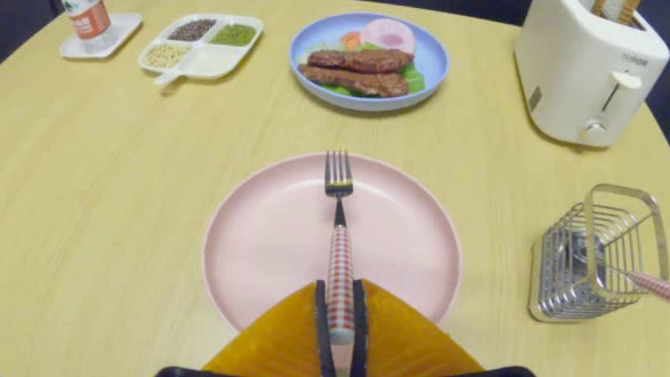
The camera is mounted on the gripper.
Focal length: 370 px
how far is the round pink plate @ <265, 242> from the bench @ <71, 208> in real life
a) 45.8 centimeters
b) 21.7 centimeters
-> b) 21.7 centimeters
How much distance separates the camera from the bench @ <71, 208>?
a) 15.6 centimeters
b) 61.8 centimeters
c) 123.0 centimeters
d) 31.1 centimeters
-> d) 31.1 centimeters
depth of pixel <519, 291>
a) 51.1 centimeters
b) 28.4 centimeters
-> b) 28.4 centimeters
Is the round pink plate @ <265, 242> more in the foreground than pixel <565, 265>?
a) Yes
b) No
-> b) No
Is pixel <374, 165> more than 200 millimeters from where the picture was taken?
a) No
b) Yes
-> b) Yes
